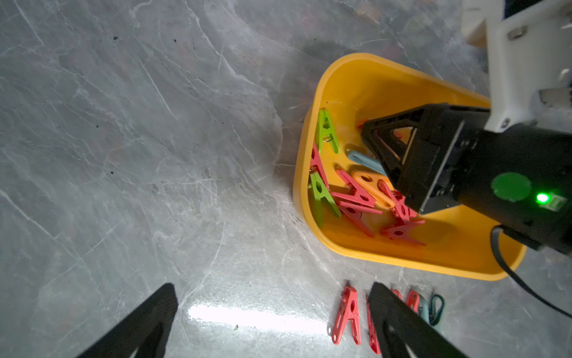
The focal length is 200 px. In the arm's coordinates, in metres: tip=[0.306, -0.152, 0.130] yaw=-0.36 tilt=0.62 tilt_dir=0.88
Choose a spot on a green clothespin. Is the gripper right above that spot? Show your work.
Green clothespin: at (324, 131)
Where the gripper would land: (251, 244)
Error right in the picture ≈ 0.079 m
Error up in the picture ≈ 0.115 m
Picture right, in the arm's axes = (cos(yaw), sin(yaw)) = (cos(-0.36), sin(-0.36)) = (0.936, -0.352)
Picture up, in the arm's axes = (-sin(yaw), cos(yaw)) = (0.352, 0.936)
Move = error right × picture right + error up × picture up = 0.079 × (0.936, -0.352) + 0.115 × (0.352, 0.936) = (0.114, 0.080) m
New position = tip + move = (0.306, -0.152) + (0.114, 0.080) = (0.420, -0.072) m
Distance to move = √(0.114² + 0.080²) = 0.139 m
Lined up (within 0.02 m)? 0.139 ≥ 0.02, so no
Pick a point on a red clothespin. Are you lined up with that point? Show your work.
Red clothespin: at (348, 313)
Where the gripper would land: (251, 244)
Error right in the picture ≈ 0.104 m
Error up in the picture ≈ -0.071 m
Picture right, in the arm's axes = (cos(yaw), sin(yaw)) = (cos(-0.36), sin(-0.36)) = (0.936, -0.352)
Picture up, in the arm's axes = (-sin(yaw), cos(yaw)) = (0.352, 0.936)
Move = error right × picture right + error up × picture up = 0.104 × (0.936, -0.352) + (-0.071) × (0.352, 0.936) = (0.072, -0.103) m
New position = tip + move = (0.306, -0.152) + (0.072, -0.103) = (0.378, -0.255) m
Distance to move = √(0.072² + (-0.103)²) = 0.126 m
Lined up (within 0.02 m)? 0.126 ≥ 0.02, so no
